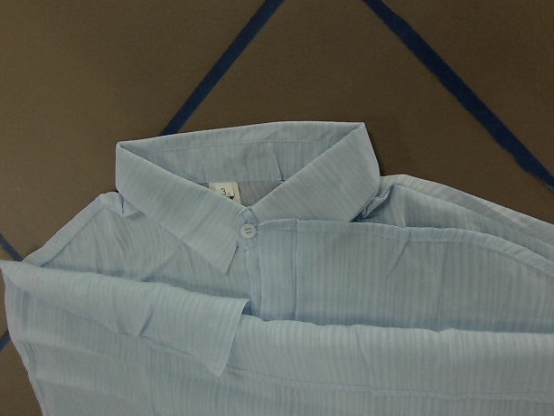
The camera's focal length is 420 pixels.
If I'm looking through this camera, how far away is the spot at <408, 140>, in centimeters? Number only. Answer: 27.8
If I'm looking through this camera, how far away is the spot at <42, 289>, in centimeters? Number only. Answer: 40.9
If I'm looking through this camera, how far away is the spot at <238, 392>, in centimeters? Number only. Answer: 36.8
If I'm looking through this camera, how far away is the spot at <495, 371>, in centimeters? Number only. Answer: 29.4
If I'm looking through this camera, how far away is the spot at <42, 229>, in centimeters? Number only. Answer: 39.8
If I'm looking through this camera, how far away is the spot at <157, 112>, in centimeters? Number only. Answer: 33.0
